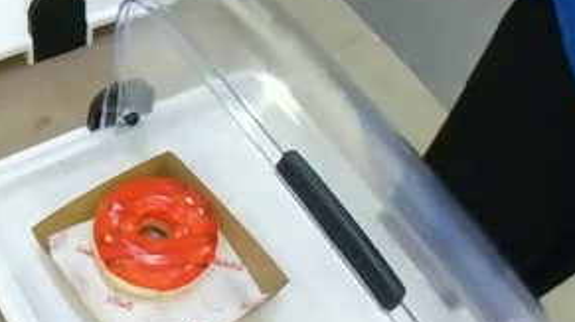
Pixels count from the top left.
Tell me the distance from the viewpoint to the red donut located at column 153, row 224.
approximately 52 cm

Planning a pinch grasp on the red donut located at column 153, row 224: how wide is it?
approximately 9 cm

